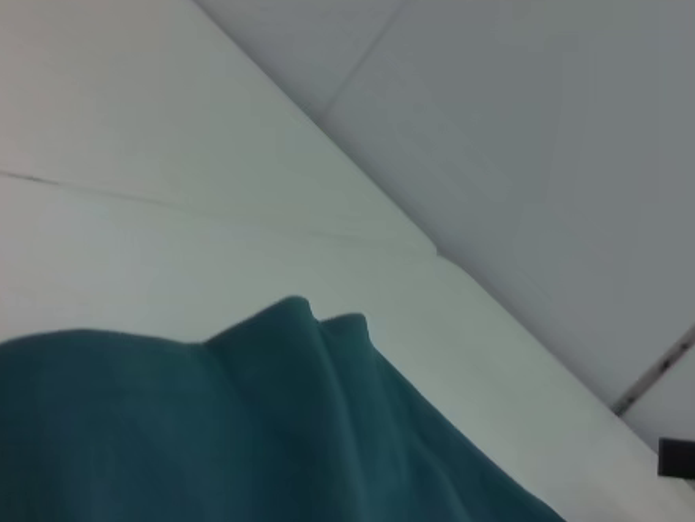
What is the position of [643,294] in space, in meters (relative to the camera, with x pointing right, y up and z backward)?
(0.231, -0.026, -0.768)

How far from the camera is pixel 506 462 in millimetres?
524

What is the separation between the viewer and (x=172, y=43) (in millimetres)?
799

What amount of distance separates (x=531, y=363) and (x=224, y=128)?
0.29 meters

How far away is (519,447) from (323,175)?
30.4 cm

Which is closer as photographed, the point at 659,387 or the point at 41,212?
the point at 41,212

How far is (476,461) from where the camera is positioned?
446 mm

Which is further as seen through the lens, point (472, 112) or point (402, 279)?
point (472, 112)

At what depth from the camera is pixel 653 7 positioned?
2.551 ft

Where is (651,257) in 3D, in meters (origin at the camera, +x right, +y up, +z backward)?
(0.236, 0.002, -0.766)

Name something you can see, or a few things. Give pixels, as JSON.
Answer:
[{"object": "blue shirt", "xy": [281, 518]}]

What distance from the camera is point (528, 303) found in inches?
31.90

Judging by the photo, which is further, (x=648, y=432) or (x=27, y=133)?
(x=648, y=432)

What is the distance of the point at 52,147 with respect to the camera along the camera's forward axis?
0.47m

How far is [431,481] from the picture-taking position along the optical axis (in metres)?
0.40

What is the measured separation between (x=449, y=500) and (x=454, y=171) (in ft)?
1.61

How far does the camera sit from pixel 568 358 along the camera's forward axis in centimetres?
79.0

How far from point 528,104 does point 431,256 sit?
6.07 inches
